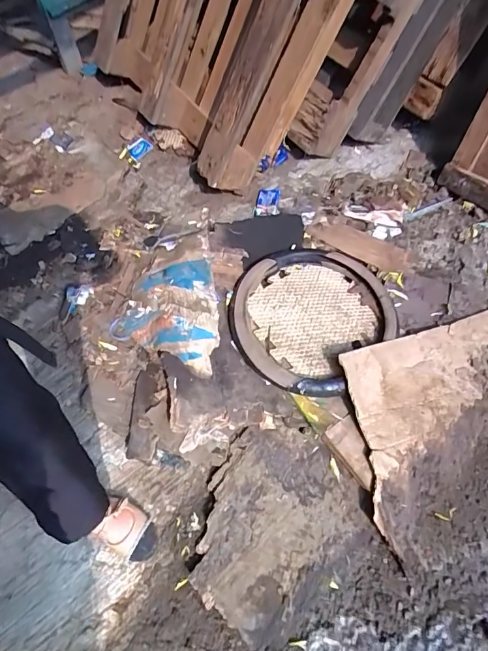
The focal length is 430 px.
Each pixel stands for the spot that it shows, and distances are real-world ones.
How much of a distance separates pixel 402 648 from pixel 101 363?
80.0 centimetres

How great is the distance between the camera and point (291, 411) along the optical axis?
36.65 inches

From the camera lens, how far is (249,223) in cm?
121.7

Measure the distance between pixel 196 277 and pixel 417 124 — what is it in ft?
3.172

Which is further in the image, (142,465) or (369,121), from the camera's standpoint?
(369,121)

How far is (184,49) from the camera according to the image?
1.499 m

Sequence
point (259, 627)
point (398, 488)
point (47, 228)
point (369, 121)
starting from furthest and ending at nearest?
point (369, 121) → point (47, 228) → point (398, 488) → point (259, 627)

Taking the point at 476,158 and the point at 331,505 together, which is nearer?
the point at 331,505

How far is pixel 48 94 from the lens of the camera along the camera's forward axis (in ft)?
5.230

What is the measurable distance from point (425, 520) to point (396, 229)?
760 mm

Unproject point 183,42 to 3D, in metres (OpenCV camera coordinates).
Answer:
(-0.207, -0.973, 1.488)

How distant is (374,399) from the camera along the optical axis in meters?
0.909

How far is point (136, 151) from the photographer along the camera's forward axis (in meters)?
1.384

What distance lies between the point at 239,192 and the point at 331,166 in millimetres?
318

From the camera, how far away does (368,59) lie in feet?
3.989

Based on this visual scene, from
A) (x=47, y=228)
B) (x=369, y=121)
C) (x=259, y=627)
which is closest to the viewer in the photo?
(x=259, y=627)

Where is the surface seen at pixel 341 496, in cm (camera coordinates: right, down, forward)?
(19.3, 33.8, 85.9)

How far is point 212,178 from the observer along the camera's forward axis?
3.915ft

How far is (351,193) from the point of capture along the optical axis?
1303 mm

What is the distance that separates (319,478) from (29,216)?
1.063 metres

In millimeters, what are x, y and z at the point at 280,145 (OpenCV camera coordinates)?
(113, -563, 1354)

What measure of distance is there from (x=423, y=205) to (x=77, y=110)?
1.245 metres

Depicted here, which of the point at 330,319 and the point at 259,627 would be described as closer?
the point at 259,627
